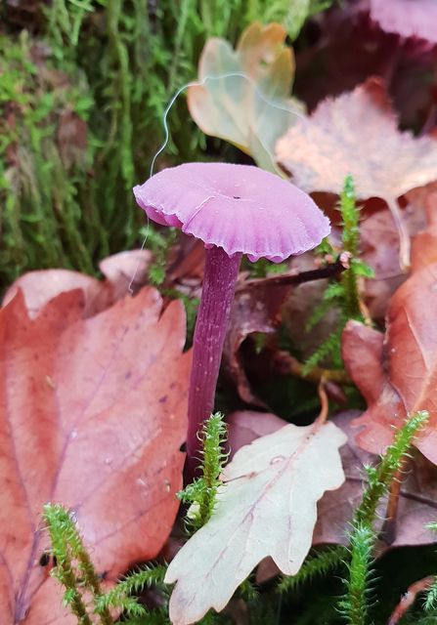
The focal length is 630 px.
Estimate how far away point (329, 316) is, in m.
0.155
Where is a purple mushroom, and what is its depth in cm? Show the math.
Pixel: (228, 236)
Endpoints: (190, 474), (242, 166)
Apparent size = √((242 − 190)² + (474 − 166)²) = 312 px
Physical size ≈ 5.5 cm
Distance from the camera = focal length × physical size / apparent size = 630 × 5.5 / 312 = 11.1 cm
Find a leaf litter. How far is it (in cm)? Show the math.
Pixel: (257, 516)
Endpoints: (171, 621), (333, 424)
Apparent size = √((333 − 171)² + (621 − 424)²) = 255 px
Physical size ≈ 4.6 cm
Distance from the camera = focal length × physical size / apparent size = 630 × 4.6 / 255 = 11.4 cm
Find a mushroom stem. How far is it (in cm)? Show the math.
Pixel: (209, 343)
Endpoints: (188, 478), (223, 249)
Apparent size = √((223 − 188)² + (478 − 249)²) = 232 px
Physical size ≈ 4.5 cm
Distance from the camera = focal length × physical size / apparent size = 630 × 4.5 / 232 = 12.2 cm
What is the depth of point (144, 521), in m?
0.119
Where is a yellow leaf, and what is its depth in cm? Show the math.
Pixel: (246, 92)
Endpoints: (246, 152), (252, 23)
Apparent size = √((252 − 246)² + (152 − 23)²) = 129 px
Physical size ≈ 3.4 cm
Distance from the camera = focal length × physical size / apparent size = 630 × 3.4 / 129 = 16.6 cm
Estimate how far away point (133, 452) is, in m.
0.126
